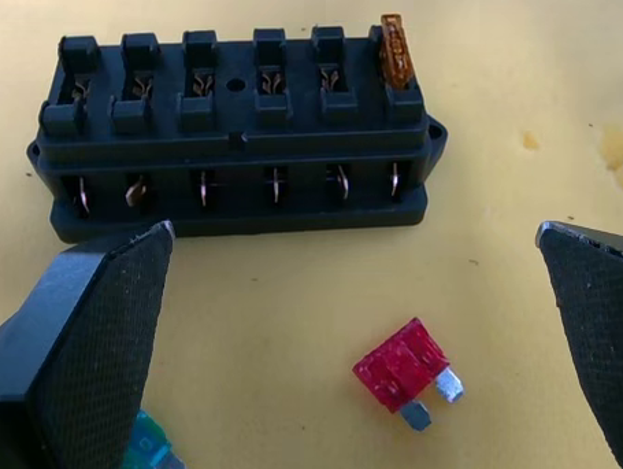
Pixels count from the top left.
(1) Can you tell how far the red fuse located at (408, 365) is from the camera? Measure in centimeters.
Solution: 12.3 centimeters, roughly.
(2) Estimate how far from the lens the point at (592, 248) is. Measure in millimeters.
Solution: Roughly 86 millimeters from the viewpoint.
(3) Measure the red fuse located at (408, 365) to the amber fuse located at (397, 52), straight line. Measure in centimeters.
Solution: About 7.5 centimeters.
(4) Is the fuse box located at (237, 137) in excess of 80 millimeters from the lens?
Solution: yes
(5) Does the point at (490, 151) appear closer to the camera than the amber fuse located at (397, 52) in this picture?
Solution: no
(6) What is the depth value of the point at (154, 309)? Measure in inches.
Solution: I'd estimate 3.6 inches.
